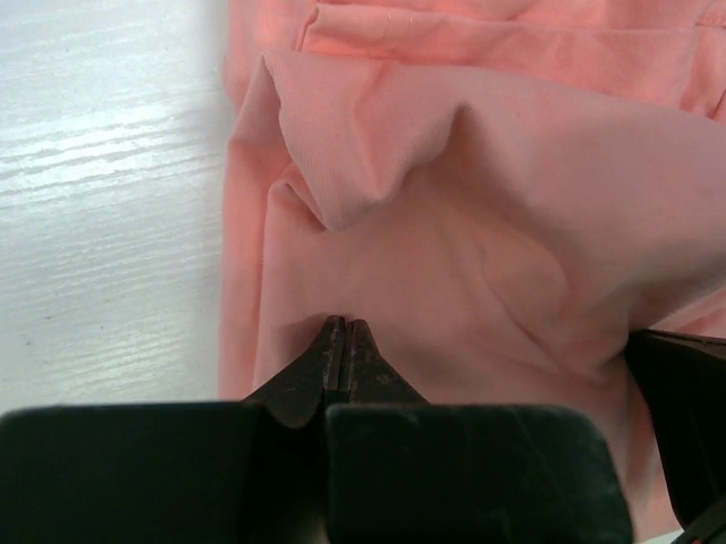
Given 0.31 m, is the spot at pixel (473, 168) nearer the camera than that? Yes
For this image, determine the depth of the spot at pixel (149, 115). Give it in meters. Tell me briefly. Depth: 0.137 m.
So how far away from us is the spot at pixel (608, 295) in this picture in meters? Tell me briefly. It's about 0.153 m away.
